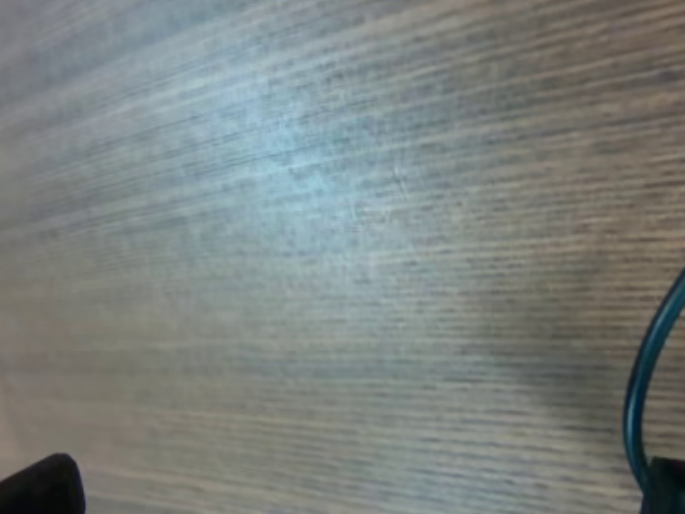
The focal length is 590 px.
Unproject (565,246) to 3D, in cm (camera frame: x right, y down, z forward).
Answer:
(4.8, -0.2, 12.4)

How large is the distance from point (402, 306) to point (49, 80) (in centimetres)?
14.5

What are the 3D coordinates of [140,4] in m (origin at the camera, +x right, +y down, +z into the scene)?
(-0.058, -0.074, 0.175)

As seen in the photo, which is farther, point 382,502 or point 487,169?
point 382,502

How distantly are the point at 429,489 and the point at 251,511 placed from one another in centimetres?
6.8

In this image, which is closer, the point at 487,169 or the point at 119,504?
the point at 487,169

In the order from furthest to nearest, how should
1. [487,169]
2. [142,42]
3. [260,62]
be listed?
[142,42]
[260,62]
[487,169]

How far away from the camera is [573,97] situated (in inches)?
4.65

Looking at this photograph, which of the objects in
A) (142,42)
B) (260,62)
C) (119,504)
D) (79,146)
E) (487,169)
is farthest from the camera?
(119,504)

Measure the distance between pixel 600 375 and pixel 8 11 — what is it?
21.9cm

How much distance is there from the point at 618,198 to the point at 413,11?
0.200 feet

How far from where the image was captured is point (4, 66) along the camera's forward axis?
8.48 inches

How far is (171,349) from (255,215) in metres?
0.061

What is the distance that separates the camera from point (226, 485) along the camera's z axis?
7.71 inches

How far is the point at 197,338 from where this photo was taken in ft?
0.622

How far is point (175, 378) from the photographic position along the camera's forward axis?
19.9 centimetres

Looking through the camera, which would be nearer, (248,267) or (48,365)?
(248,267)

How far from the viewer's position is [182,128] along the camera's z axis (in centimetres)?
17.6

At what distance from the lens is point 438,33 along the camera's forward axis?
0.428ft

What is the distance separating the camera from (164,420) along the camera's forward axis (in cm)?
20.6

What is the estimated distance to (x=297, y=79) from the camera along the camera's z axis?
0.152 metres

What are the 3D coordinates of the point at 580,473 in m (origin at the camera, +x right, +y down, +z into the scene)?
(0.055, 0.050, 0.131)

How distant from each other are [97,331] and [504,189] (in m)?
0.157
